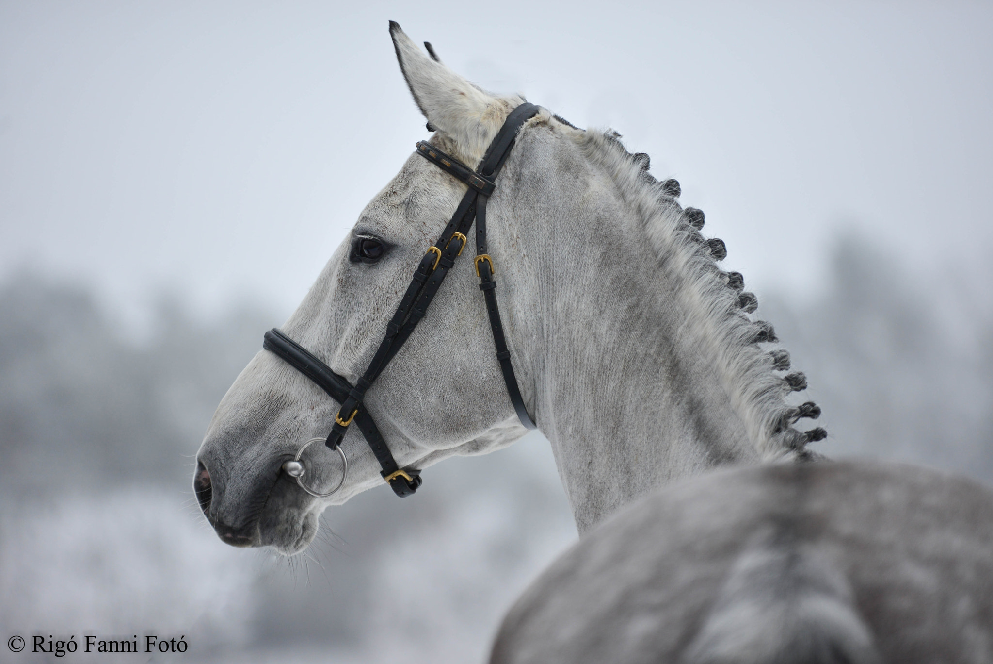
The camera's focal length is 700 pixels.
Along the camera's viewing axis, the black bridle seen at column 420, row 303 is 82 cm out.
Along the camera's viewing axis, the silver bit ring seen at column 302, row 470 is 87 cm out.
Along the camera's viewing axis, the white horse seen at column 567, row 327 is 80 cm out.
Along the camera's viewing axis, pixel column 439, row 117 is 87 cm out.
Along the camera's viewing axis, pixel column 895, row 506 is 41 cm out.
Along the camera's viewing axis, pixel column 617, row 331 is 78 cm out.
